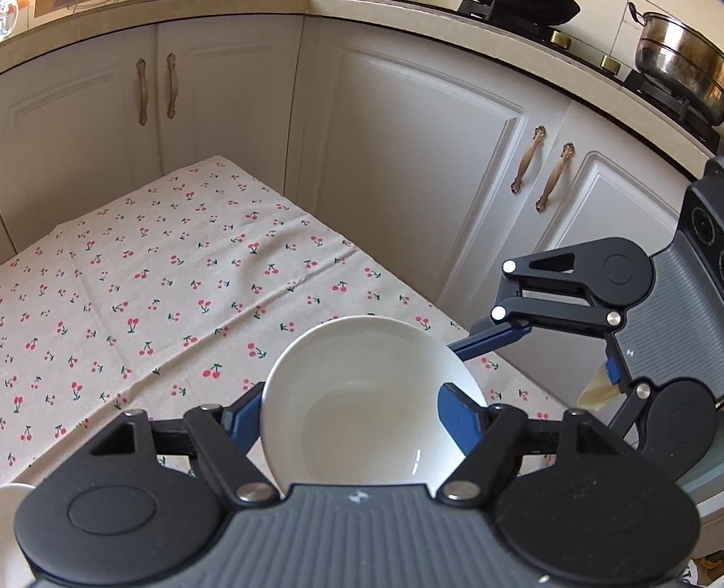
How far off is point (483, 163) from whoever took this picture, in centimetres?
About 62 cm.
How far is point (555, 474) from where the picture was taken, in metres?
About 0.06 m.
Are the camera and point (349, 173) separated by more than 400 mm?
Yes.
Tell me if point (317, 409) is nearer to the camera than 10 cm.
No.
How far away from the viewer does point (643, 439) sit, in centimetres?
About 11 cm.
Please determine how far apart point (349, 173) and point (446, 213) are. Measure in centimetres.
About 27 cm.
